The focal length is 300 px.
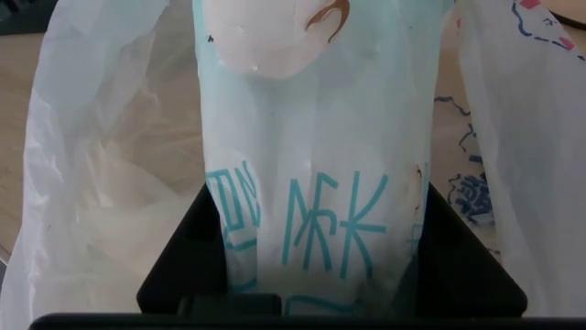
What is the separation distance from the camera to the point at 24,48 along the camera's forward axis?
371 mm

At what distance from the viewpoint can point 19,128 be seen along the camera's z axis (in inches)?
10.41

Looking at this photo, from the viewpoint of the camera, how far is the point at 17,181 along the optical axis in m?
0.222

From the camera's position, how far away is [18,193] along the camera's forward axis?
0.704 ft

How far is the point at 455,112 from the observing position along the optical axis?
0.195 metres

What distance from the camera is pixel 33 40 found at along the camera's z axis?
1.257 ft
